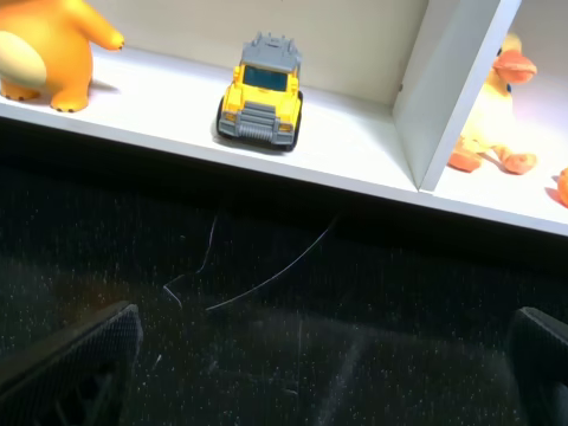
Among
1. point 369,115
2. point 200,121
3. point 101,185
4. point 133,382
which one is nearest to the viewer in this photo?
point 133,382

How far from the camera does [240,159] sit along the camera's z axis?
295 millimetres

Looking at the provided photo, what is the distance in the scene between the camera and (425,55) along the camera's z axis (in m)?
0.351

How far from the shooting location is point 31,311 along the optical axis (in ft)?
0.843

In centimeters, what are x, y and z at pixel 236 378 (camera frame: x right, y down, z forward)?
(-3.0, 10.4, 24.2)

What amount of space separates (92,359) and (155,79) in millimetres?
354

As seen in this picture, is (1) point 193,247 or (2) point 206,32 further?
(2) point 206,32

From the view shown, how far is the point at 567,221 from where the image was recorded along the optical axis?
0.963 ft

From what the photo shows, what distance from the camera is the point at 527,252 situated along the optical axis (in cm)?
40.9

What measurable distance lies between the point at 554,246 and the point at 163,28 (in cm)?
51.5

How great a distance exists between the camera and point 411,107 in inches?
14.30

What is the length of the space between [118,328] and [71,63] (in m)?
0.254

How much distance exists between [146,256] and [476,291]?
0.294 m

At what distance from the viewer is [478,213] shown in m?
0.297

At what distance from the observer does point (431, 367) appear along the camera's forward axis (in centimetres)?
27.1

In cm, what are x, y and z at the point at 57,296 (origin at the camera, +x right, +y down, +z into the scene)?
(-15.6, 5.8, 27.0)

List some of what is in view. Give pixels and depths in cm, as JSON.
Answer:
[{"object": "white shelf", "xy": [343, 166], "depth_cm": 30.5}]

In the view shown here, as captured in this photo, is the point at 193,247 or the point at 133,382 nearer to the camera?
the point at 133,382
